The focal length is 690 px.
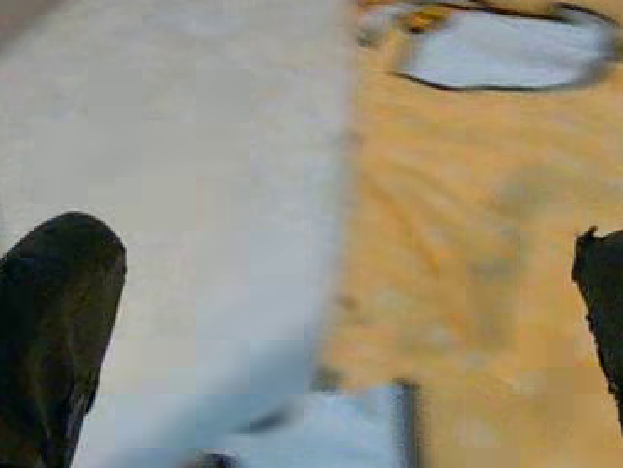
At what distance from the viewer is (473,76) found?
1.193 ft

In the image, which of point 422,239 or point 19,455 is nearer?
point 19,455

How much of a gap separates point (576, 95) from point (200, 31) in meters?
0.56

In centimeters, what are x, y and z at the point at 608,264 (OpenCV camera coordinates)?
(4.2, 0.4, 9.7)

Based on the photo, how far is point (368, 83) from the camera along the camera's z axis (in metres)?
0.41

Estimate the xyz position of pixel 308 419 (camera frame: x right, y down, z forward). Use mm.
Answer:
(-2, 62, 228)

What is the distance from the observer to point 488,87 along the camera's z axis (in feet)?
1.16

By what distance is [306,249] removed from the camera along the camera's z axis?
385 mm

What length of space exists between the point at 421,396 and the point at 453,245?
7.3cm

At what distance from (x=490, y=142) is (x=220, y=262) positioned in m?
0.18

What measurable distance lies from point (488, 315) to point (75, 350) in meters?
0.20

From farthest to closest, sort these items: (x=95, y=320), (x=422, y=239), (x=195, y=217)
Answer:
(x=195, y=217) > (x=422, y=239) > (x=95, y=320)

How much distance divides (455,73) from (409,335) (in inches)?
6.90

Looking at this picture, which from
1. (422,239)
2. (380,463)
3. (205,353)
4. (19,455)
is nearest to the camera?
(19,455)

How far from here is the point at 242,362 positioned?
337 mm

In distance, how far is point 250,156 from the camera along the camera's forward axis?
1.636 feet

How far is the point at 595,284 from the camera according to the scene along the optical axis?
0.10m

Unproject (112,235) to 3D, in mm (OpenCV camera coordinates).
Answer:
(-31, 0, 103)

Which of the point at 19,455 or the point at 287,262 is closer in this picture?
the point at 19,455

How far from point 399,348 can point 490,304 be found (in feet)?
0.13

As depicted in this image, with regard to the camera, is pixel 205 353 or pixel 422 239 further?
pixel 205 353

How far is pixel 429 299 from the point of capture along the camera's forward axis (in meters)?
0.27

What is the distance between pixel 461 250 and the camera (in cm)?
28.1
